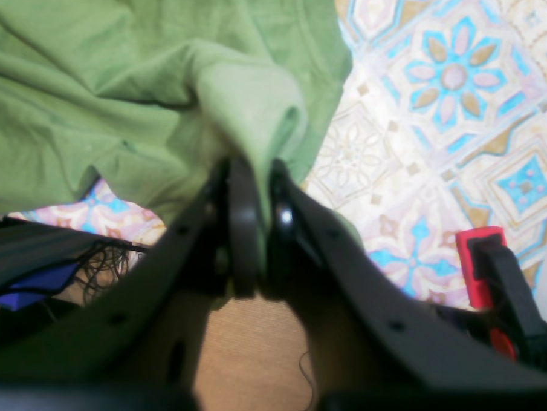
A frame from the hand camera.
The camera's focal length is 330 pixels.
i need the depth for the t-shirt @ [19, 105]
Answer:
Around 0.213 m.
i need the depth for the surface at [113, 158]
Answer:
Around 0.213 m.
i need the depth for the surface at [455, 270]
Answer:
Around 0.243 m.
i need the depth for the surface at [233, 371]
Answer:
Around 1.107 m.
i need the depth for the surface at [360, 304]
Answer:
Around 0.062 m.
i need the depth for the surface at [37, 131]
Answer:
Around 0.216 m.
